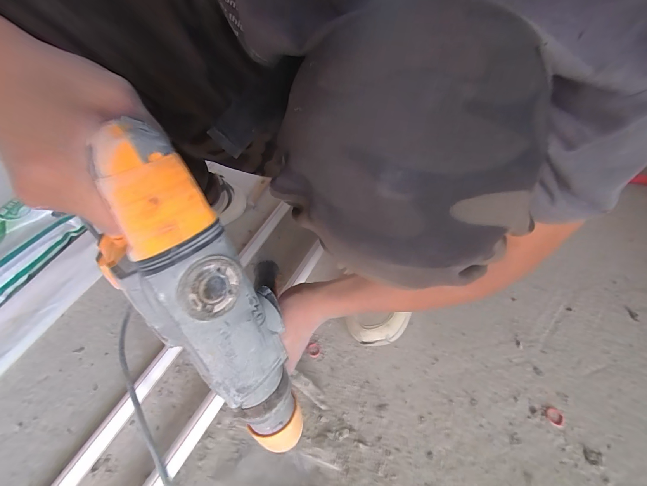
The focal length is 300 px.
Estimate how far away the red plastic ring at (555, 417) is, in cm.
39.3
